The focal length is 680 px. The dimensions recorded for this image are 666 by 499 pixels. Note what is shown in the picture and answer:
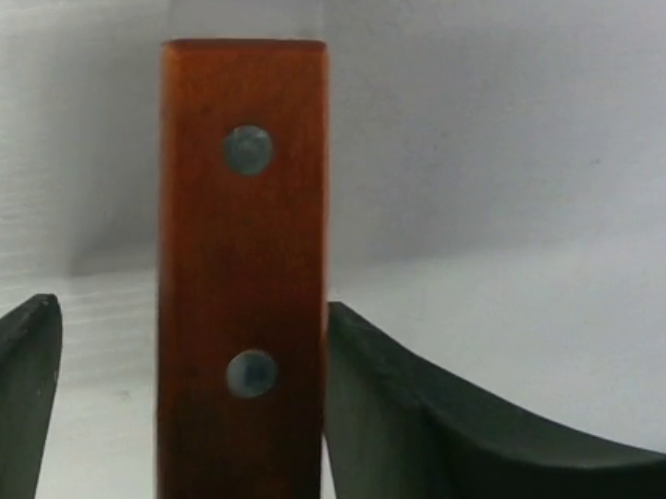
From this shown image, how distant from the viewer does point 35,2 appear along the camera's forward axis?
113 mm

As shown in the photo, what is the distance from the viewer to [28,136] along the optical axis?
0.13 meters

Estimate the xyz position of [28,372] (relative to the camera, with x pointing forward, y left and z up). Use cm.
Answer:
(11.1, 5.3, -2.2)

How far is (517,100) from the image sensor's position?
15.2cm

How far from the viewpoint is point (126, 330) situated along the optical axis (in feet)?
0.54

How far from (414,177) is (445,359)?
62 mm

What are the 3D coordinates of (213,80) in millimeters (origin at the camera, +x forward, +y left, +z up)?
(99, 18, 25)

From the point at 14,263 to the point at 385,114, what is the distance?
89 mm

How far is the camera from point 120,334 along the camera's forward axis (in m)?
0.16

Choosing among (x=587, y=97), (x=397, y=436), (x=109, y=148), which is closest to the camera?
(x=397, y=436)

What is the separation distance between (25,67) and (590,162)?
0.13 meters

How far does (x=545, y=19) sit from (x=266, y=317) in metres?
0.08

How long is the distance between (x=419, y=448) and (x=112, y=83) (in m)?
0.09

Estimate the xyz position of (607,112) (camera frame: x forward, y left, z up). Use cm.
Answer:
(16.0, -5.8, 3.0)

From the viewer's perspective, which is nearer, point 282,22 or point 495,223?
point 282,22

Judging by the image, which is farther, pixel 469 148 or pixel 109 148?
pixel 469 148

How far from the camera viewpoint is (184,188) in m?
0.10

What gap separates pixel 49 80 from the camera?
0.12 meters

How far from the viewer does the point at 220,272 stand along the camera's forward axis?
0.10 m

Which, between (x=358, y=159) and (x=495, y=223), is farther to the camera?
(x=495, y=223)

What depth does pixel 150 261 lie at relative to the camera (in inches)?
6.03

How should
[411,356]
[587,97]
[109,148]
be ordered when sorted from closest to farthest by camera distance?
[411,356] → [109,148] → [587,97]

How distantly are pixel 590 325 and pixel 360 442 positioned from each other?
0.11 m
